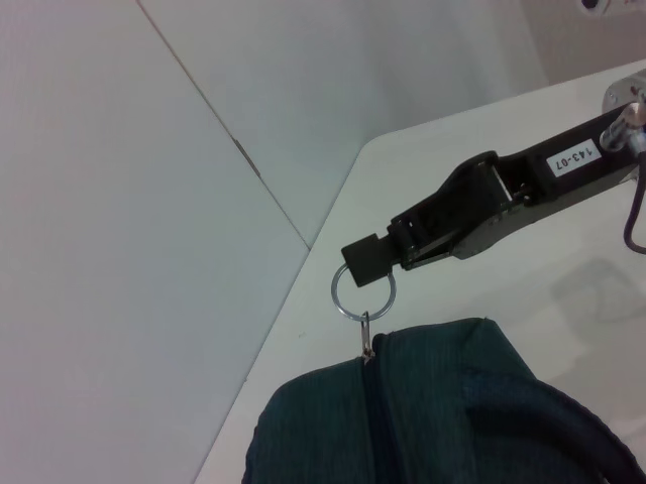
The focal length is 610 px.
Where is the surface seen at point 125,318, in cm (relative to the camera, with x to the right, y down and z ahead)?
(-14.0, 5.4, 45.3)

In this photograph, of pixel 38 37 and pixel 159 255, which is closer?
pixel 38 37

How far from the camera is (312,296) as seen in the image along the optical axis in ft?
1.948

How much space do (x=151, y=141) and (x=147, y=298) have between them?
0.127 meters

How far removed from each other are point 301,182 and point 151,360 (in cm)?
26.6

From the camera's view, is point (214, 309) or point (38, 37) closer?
point (38, 37)

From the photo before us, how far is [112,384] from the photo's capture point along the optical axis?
1.438 ft

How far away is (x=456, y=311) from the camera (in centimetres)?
48.9

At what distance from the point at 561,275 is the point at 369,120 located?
39.5cm

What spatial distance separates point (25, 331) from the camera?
392 mm

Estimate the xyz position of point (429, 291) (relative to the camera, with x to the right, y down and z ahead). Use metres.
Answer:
(0.096, 0.040, 0.522)

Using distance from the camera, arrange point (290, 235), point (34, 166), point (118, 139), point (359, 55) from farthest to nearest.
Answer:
point (359, 55) > point (290, 235) > point (118, 139) > point (34, 166)

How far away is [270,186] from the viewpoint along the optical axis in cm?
61.0

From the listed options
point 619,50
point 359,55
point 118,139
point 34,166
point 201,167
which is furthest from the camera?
point 619,50

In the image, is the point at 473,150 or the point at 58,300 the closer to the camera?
the point at 58,300

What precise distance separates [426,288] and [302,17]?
358 mm

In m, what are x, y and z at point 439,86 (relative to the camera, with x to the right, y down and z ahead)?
(0.199, -0.257, 0.999)

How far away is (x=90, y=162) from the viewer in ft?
1.466

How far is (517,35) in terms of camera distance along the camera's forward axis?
141.0cm

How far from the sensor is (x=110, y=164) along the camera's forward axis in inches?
18.14

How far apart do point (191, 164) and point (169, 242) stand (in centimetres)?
7.5

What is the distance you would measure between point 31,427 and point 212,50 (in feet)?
1.162

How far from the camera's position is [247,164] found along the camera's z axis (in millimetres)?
587
